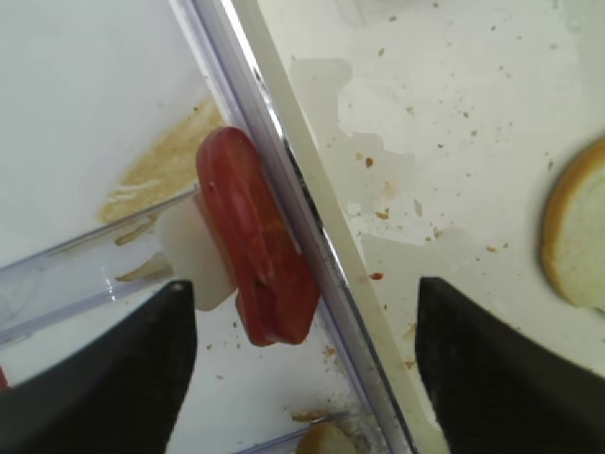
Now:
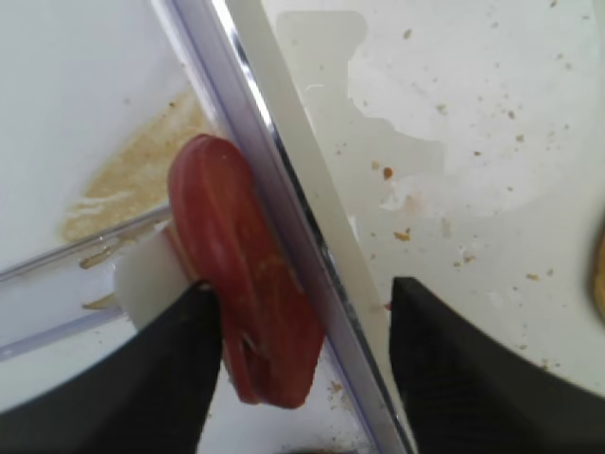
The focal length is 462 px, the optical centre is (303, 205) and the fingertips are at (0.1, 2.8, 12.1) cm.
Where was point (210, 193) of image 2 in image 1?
[232, 161]
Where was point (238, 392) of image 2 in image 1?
[249, 335]
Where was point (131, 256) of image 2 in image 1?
[171, 216]
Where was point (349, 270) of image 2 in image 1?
[339, 244]
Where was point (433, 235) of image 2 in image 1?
[408, 213]
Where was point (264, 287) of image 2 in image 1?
[270, 243]
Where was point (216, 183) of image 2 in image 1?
[235, 158]
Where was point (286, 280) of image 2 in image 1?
[287, 241]
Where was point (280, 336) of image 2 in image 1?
[284, 281]
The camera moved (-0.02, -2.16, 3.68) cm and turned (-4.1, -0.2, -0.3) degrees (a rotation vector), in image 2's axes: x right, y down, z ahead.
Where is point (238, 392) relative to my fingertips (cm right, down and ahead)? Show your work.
Match in image 1: (249, 335)
Lens distortion: small
With the camera's turn undone = (249, 335) rotated by (4.1, 0.2, 0.3) degrees = (251, 300)
Shift in y = 300 - 392 = -92 px
Pixels from centre = 300 - 205 = 95 px
Depth = (focal length * move down - pixels from centre * move ahead) / shift = (462 * (-2.16) - 95 * 3.68) / (-92) = (-997.92 - 349.6) / (-92) = -1347.52 / (-92) = 14.6 cm
Right of the camera = (x - centre x) * depth / focal length = (238 - 303) * 14.6 / 462 = -2.1 cm
Down from the camera = (y - centre y) * depth / focal length = (392 - 205) * 14.6 / 462 = 5.9 cm
Offset = (right, down, depth) - fingertips = (-2.1, 5.9, 14.6) - (0.1, 2.8, 12.1) = (-2.2, 3.1, 2.5) cm
Between the fingers? no
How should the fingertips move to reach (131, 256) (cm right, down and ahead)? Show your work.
Match in image 1: (171, 216)
Lens distortion: small
With the camera's turn undone = (171, 216) rotated by (4.1, 0.2, 0.3) degrees = (173, 182)
Shift in y = 182 - 256 = -74 px
Pixels from centre = 182 - 205 = -23 px
Depth = (focal length * move down - pixels from centre * move ahead) / shift = (462 * (-2.16) - (-23) * 3.68) / (-74) = (-997.92 - (-84.64)) / (-74) = -913.28 / (-74) = 12.3 cm
Right of the camera = (x - centre x) * depth / focal length = (131 - 303) * 12.3 / 462 = -4.6 cm
Down from the camera = (y - centre y) * depth / focal length = (256 - 205) * 12.3 / 462 = 1.4 cm
Offset = (right, down, depth) - fingertips = (-4.6, 1.4, 12.3) - (0.1, 2.8, 12.1) = (-4.7, -1.4, 0.2) cm
Between the fingers? maybe
